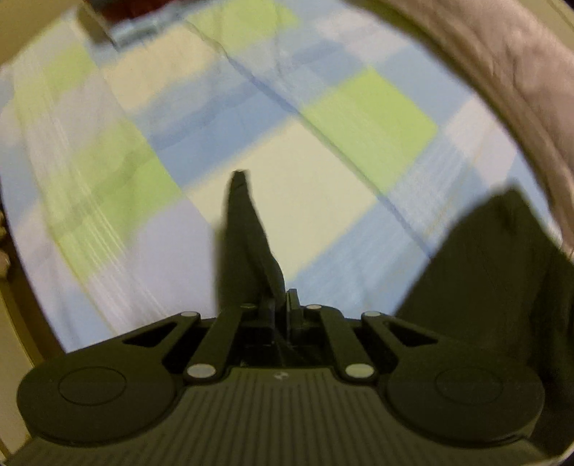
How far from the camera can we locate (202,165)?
0.293 metres

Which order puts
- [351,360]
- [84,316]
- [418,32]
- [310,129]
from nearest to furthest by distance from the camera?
[351,360] → [84,316] → [310,129] → [418,32]

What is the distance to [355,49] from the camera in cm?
36.7

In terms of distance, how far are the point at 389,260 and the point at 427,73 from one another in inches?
13.84

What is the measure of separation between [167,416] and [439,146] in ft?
1.408

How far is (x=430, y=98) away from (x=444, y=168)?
130mm

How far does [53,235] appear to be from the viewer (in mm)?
241

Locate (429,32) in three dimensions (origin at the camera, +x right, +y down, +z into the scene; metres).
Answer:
(0.277, -0.382, 0.356)

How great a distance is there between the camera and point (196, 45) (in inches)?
13.04

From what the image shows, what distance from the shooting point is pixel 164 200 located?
0.278m

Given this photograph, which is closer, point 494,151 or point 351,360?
point 351,360

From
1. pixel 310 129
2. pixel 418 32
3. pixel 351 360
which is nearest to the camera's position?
pixel 351 360

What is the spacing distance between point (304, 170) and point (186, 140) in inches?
5.81

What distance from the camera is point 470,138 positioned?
1.167ft

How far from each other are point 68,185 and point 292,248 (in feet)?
0.968

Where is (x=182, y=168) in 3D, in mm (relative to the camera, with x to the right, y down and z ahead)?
(-120, -74, 289)

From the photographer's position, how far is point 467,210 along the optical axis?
330 mm

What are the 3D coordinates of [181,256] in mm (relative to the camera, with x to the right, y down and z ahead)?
(-110, 25, 268)

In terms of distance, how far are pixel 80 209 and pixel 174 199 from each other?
0.127 m

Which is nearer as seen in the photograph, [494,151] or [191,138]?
[191,138]

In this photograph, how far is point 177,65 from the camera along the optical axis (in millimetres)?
319

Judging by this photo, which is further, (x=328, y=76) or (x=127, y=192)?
(x=328, y=76)

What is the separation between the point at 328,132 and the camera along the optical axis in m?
0.325
